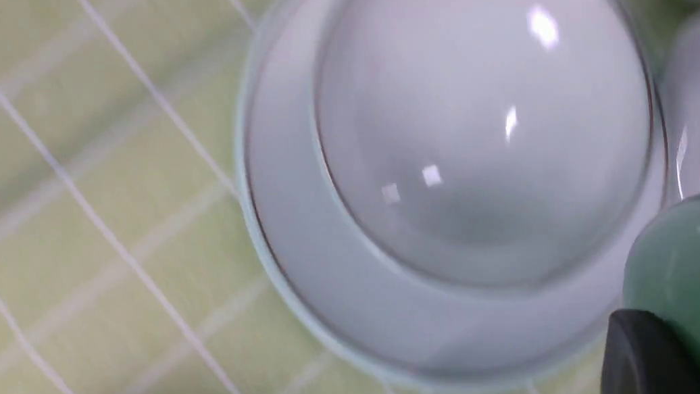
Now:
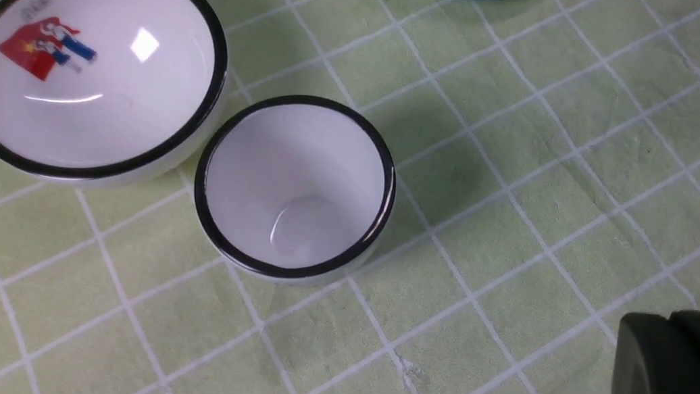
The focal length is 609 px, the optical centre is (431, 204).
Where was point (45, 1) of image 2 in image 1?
out of view
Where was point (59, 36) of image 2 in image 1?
out of view
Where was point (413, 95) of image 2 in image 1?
out of view
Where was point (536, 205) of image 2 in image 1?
out of view
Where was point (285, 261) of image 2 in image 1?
out of view
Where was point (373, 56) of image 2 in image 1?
out of view
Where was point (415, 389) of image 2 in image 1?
out of view
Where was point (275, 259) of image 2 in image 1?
out of view
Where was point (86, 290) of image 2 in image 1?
out of view
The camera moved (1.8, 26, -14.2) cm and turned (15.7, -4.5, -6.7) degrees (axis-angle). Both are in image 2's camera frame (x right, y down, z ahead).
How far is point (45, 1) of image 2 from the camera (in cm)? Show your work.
Same point in image 1: out of view, so can't triangulate
Depth ≈ 29.2 cm
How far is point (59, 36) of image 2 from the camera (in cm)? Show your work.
Same point in image 1: out of view, so can't triangulate
Depth ≈ 30.8 cm
